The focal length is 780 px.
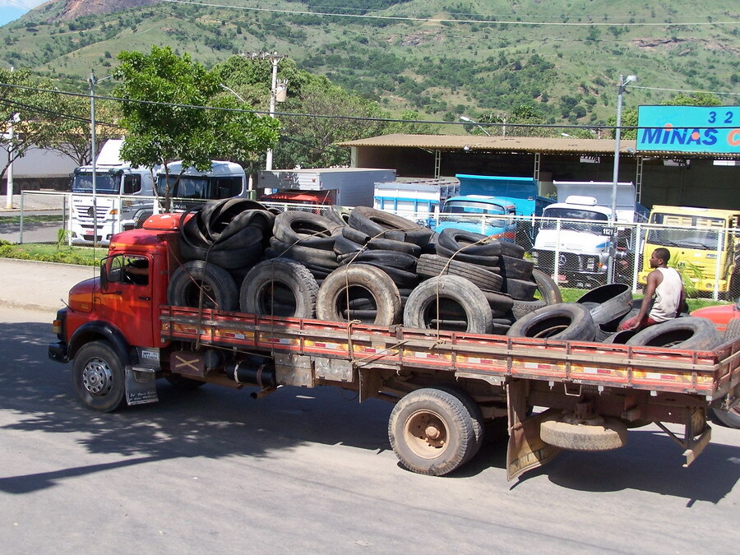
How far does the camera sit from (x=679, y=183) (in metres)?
36.4

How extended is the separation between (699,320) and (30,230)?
30746 millimetres

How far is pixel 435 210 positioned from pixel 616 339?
16.8 metres

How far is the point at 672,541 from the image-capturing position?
6.48m

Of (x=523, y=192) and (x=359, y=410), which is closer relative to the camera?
(x=359, y=410)

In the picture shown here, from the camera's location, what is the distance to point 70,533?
6.19 metres

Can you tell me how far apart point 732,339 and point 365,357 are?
3.57 meters

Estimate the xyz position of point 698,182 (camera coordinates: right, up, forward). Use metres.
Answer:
(15.16, 4.36, 36.12)

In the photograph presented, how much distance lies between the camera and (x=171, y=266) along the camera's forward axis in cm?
962

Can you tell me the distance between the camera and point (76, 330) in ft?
32.6

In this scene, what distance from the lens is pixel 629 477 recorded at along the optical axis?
8055 millimetres

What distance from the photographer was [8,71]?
3503cm

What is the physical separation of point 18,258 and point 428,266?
17872mm

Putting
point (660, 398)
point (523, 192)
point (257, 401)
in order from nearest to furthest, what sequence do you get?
point (660, 398)
point (257, 401)
point (523, 192)

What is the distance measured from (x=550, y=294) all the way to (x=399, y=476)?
3065 millimetres

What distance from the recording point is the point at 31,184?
181ft

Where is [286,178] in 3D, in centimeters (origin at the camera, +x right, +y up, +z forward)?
(-294, 351, 2761)

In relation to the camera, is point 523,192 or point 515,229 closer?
point 515,229

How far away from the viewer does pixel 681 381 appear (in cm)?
677

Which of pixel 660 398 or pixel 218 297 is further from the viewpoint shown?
pixel 218 297

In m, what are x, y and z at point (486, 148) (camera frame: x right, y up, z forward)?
(5.17, 5.74, 34.81)

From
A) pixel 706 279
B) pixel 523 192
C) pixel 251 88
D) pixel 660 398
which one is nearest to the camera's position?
pixel 660 398

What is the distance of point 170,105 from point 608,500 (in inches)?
712
